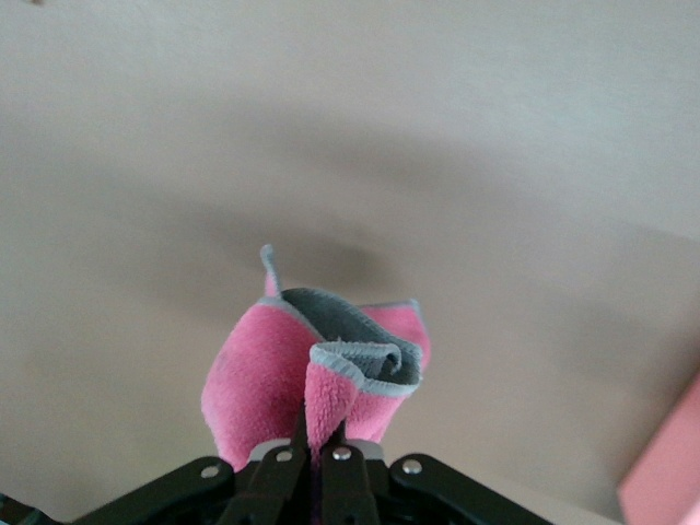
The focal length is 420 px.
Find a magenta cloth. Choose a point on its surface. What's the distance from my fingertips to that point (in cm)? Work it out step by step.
Where the fingertips would meet: pixel (324, 418), depth ~ 16.4 cm
Magenta cloth: pixel (319, 350), depth ~ 14.5 cm
Forward = object depth - fingertip depth = 14.5 - 16.4 = -1.9 cm
Right of the fingertips ~ 0.0 cm
Down from the fingertips ~ -3.0 cm
Straight-line distance = sqrt(forward**2 + right**2 + down**2) = sqrt((-1.9)**2 + 0.0**2 + (-3.0)**2) = 3.6 cm
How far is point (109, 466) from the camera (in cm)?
69.2
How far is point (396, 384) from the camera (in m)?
0.17
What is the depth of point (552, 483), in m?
0.49
